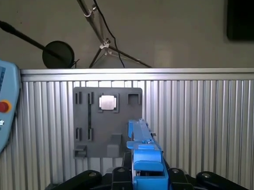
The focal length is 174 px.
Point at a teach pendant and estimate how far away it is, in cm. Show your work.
Position in the image: (1, 112)
Endpoints: (4, 61), (4, 147)
Span in the image = 147 − 61 = 86 px
Actual span ≈ 25.0 cm
Distance from the camera = focal length × actual span / span in the image = 174 × 25.0 / 86 = 50.6 cm
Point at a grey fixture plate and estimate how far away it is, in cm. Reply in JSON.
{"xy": [92, 124], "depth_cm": 52.1}
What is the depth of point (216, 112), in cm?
53.5
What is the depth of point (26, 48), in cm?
129.7
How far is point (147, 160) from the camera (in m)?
0.118
